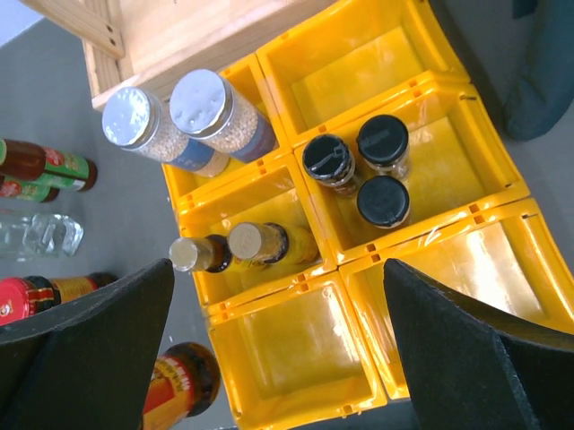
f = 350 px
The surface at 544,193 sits 33 centimetres from the camera.
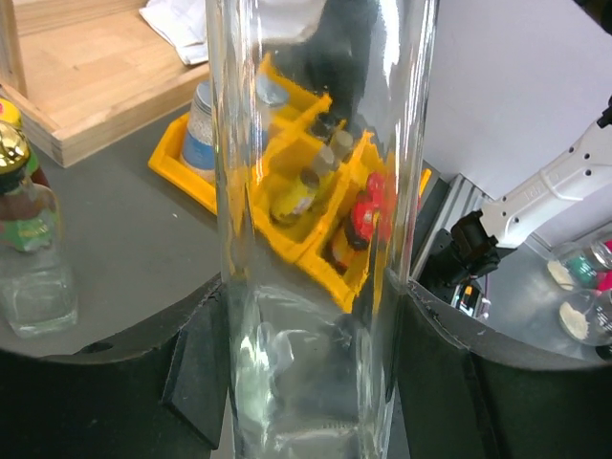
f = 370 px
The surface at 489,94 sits 74 centimetres from the camera.
